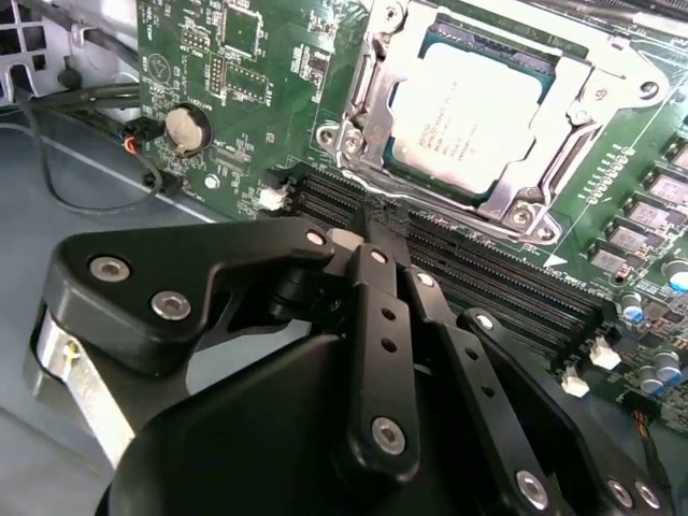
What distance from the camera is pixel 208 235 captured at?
0.302ft

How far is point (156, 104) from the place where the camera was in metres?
0.20

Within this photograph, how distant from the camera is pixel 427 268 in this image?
188mm

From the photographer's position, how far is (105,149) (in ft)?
0.78

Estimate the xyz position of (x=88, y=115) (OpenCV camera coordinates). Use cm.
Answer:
(-14.5, -8.0, 24.2)

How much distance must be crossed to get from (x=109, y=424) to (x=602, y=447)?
0.09 meters

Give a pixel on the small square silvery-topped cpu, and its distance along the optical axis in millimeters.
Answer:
[468,108], 141 millimeters

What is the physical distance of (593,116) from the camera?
0.431ft

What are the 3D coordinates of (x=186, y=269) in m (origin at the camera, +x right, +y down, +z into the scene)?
(-0.029, 0.003, 0.080)

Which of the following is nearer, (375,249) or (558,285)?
(375,249)

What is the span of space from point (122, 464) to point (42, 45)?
241 mm

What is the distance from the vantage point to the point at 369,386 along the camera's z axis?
6.9 centimetres

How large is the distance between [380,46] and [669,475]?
0.20 metres

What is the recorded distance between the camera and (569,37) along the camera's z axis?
12.5 centimetres

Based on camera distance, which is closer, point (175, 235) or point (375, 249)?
point (175, 235)

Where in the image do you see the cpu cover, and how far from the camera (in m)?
(570, 108), 0.133 m

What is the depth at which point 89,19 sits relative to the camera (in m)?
0.21

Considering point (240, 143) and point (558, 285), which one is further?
point (240, 143)

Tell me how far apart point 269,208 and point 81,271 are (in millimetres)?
118
